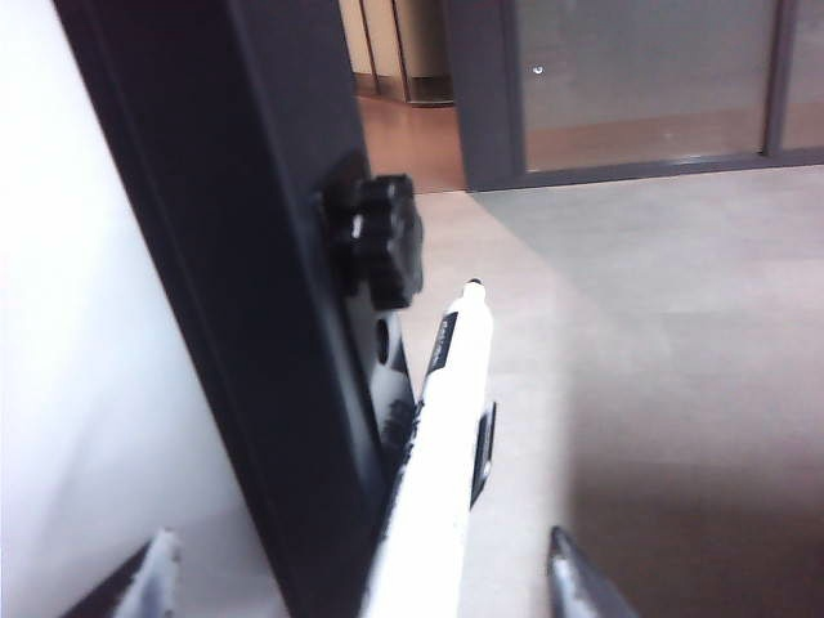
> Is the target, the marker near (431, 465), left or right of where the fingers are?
right
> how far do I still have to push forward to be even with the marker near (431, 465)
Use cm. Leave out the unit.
2.4
